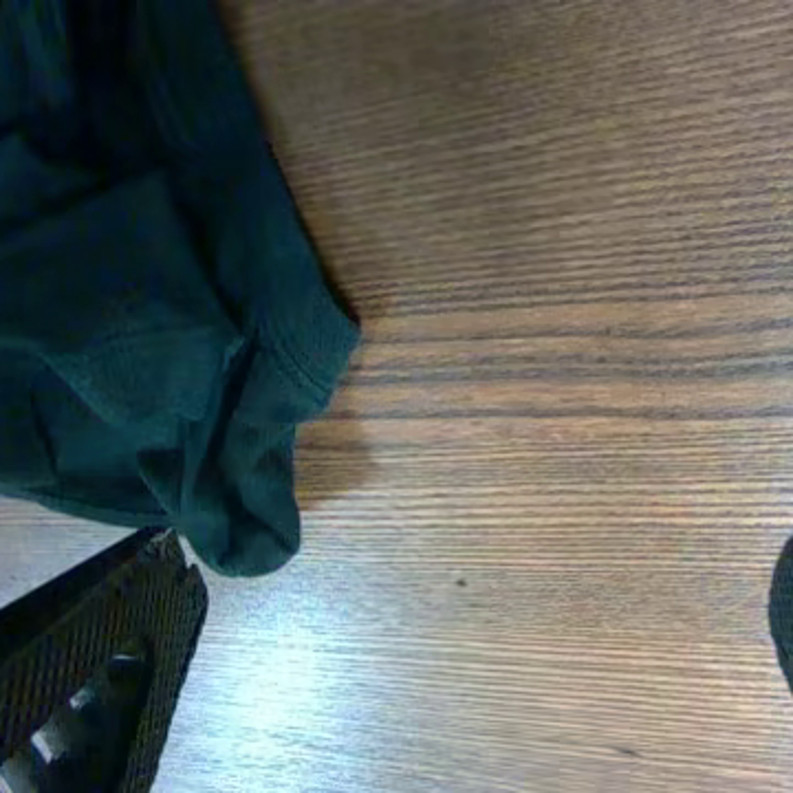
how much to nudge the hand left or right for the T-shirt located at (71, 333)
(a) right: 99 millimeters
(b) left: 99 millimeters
b
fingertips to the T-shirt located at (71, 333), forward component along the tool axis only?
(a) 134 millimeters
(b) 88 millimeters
b
